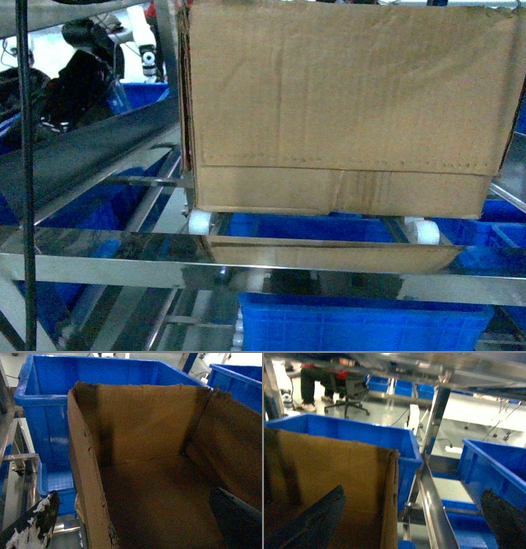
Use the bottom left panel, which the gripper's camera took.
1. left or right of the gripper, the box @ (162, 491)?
right
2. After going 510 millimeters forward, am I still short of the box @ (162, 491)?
No.
